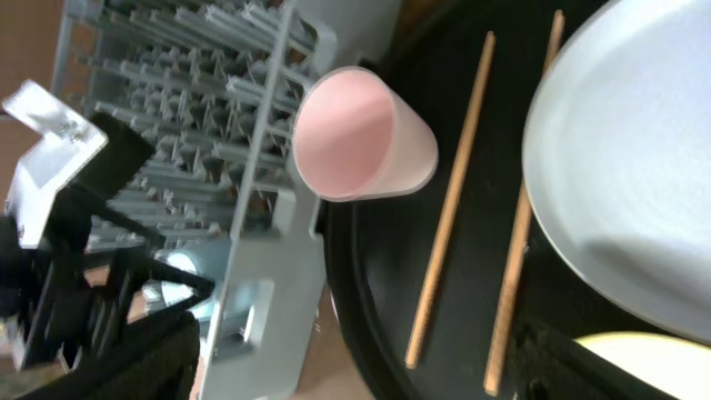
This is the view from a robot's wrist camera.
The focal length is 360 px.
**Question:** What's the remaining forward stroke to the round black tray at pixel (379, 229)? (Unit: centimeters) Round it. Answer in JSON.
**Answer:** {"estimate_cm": 18}

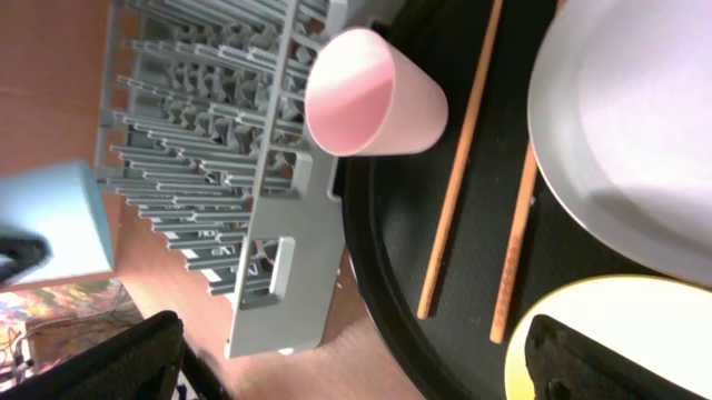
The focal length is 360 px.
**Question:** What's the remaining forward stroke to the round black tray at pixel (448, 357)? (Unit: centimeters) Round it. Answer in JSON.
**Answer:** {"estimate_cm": 12}

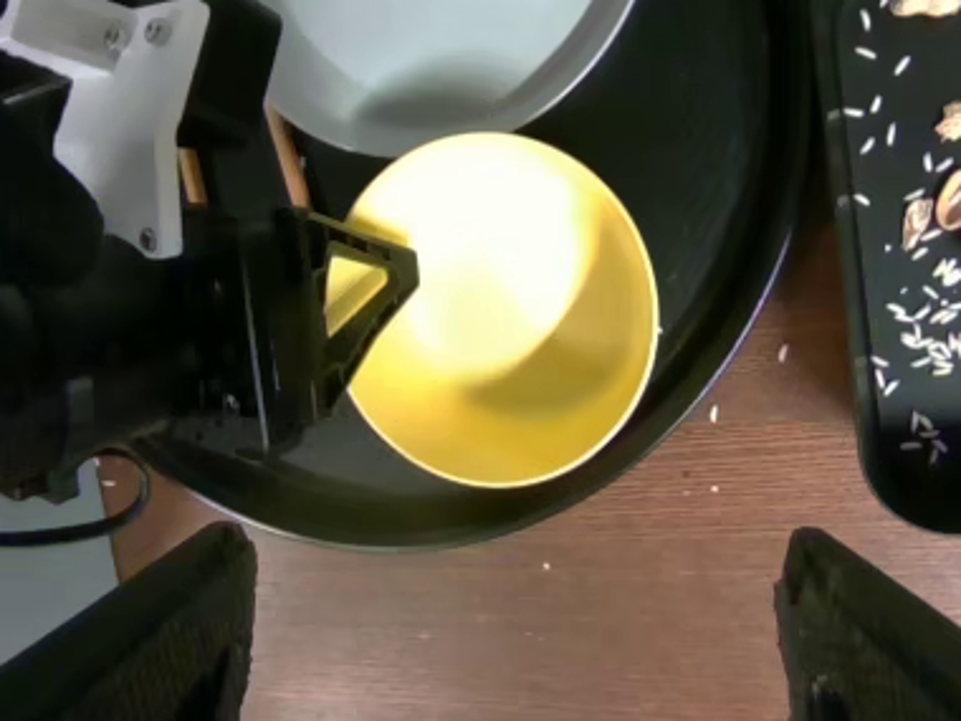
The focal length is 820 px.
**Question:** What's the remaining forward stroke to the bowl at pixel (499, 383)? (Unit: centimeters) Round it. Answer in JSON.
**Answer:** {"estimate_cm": 20}

